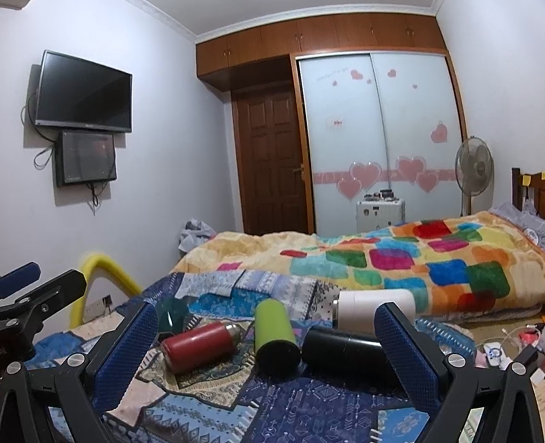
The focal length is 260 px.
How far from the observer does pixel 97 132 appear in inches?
46.37

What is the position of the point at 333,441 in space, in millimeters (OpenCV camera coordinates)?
(69, 234, 197)

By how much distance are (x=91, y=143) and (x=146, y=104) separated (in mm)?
709

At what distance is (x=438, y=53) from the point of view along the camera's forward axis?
1.69m

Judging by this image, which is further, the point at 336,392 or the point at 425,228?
the point at 425,228

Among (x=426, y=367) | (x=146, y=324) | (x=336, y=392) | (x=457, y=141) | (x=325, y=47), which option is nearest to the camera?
(x=426, y=367)

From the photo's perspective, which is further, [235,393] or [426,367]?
[235,393]

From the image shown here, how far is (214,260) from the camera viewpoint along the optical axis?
97.8 cm

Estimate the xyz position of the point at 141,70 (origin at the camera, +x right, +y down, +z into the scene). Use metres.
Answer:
(-0.998, -1.193, 1.580)

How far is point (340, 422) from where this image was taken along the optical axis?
226 mm

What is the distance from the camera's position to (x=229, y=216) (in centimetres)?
304.0

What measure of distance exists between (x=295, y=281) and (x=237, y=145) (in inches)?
102.93

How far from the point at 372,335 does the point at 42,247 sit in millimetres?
1391

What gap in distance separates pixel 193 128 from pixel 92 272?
5.468ft

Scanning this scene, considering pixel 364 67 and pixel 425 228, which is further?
pixel 364 67

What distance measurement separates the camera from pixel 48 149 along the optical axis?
0.92m

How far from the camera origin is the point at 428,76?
1790 millimetres

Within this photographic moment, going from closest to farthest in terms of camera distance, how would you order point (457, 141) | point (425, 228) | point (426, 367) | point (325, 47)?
point (426, 367) < point (425, 228) < point (457, 141) < point (325, 47)

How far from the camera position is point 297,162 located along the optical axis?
2.90m

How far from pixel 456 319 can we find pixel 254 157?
2.77 m

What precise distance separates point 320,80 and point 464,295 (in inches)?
84.28

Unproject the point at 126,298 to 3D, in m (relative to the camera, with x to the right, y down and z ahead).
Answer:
(-0.941, 0.491, 1.436)

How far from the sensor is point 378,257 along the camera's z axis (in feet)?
2.85
